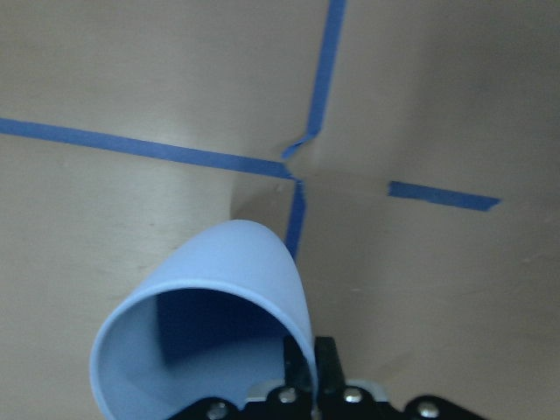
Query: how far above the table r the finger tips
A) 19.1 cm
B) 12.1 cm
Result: B
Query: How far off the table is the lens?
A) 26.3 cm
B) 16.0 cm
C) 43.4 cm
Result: A
